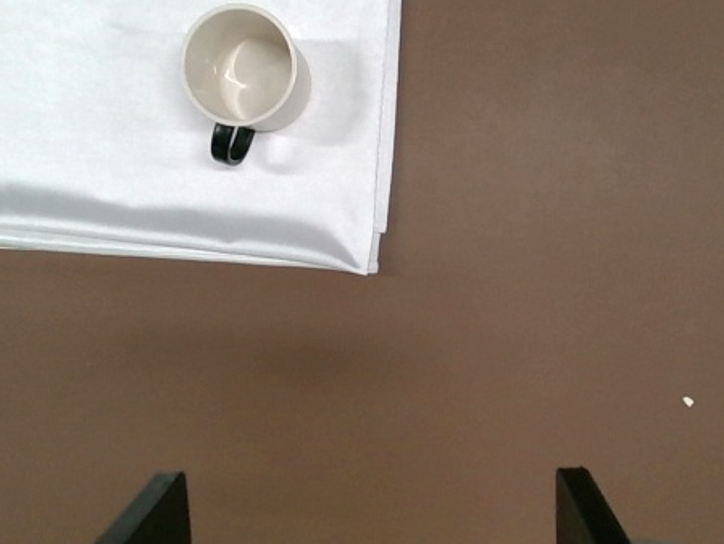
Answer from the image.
Operator: depth from camera for the mug at 237,66
Report lengths in centimetres. A rough figure will do.
Robot: 58 centimetres.
Operator: need distance the mug at 237,66 to the surface at 669,112
Report lengths in centimetres. A rough figure will do.
Robot: 40 centimetres.
Operator: I'd like the distance from the camera to the surface at 455,364. Report lengths in centimetres. A rough figure will do.
Robot: 58 centimetres.
Operator: Is the surface at 291,262 less than 88 centimetres away from where the picture was taken? Reply YES or NO.
Robot: YES.
Operator: Is the surface at 432,454 nearer than 99 centimetres to the camera or not? Reply YES or NO.
Robot: YES.
Operator: Estimate depth: the surface at 669,112. Report lengths in centimetres. A rough figure will do.
Robot: 54 centimetres.
